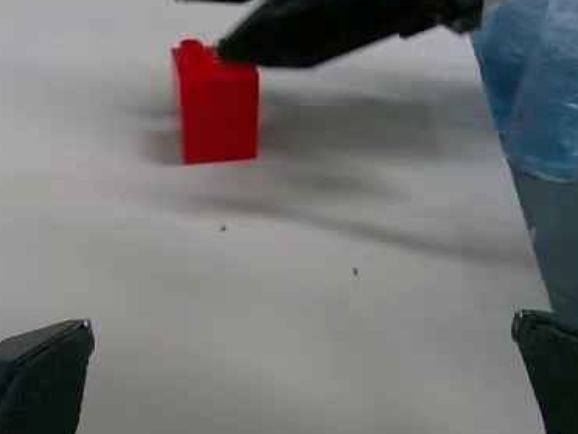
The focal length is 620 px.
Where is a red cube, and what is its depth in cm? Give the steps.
Pixel: (216, 94)
Opposite edges: (214, 51), (222, 161)
Size in the image = sqrt((222 - 214)**2 + (161 - 51)**2) = 110 px
Actual size ~ 4.1 cm
Distance from the camera = focal length * actual size / size in the image = 620 * 4.1 / 110 = 23.1 cm
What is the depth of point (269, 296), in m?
0.183
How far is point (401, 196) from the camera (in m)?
0.228
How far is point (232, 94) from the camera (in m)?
0.231
